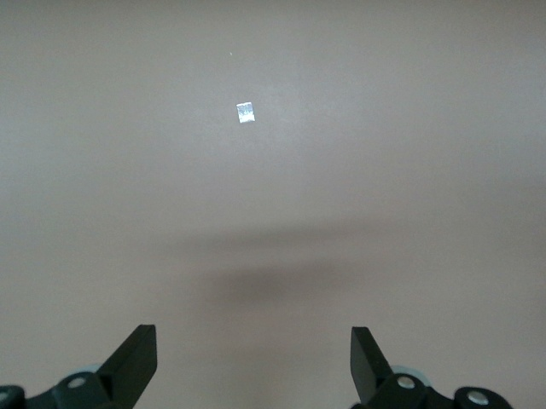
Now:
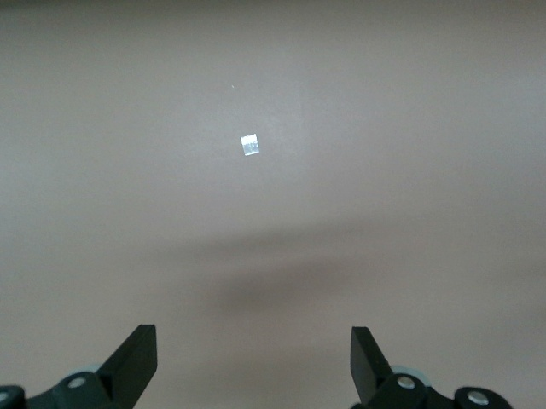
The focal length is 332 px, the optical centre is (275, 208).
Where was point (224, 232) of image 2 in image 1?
[217, 198]
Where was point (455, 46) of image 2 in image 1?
[457, 20]
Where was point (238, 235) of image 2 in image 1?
[230, 202]
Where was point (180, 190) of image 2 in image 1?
[175, 155]
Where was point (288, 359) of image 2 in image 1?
[274, 327]
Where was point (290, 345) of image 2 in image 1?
[277, 313]
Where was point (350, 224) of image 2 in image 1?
[341, 197]
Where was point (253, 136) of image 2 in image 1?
[249, 104]
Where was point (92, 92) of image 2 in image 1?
[91, 53]
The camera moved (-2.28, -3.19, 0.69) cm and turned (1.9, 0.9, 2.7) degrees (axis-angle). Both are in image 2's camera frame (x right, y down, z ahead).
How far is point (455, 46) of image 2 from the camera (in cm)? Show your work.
Match in image 1: (457, 20)
Lens distortion: small
Corrected for the turn = (457, 20) rotated by (-1.9, -0.9, -2.7) degrees = (439, 28)
Disparity in y = 28 − 46 = -18 px
Pixels from centre = 28 − 208 = -180 px
Depth = (focal length × move down − pixels from centre × move ahead) ÷ disparity = (332 × (-3.19) − (-180) × 0.69) ÷ (-18) = (-1059.08 − (-124.2)) ÷ (-18) = -934.88 ÷ (-18) = 51.9 cm
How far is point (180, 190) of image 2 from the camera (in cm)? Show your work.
Match in image 1: (175, 155)
Lens distortion: small
Corrected for the turn = (175, 155) rotated by (-1.9, -0.9, -2.7) degrees = (168, 171)
Disparity in y = 171 − 190 = -19 px
Pixels from centre = 171 − 208 = -37 px
Depth = (focal length × move down − pixels from centre × move ahead) ÷ disparity = (332 × (-3.19) − (-37) × 0.69) ÷ (-19) = (-1059.08 − (-25.53)) ÷ (-19) = -1033.55 ÷ (-19) = 54.4 cm
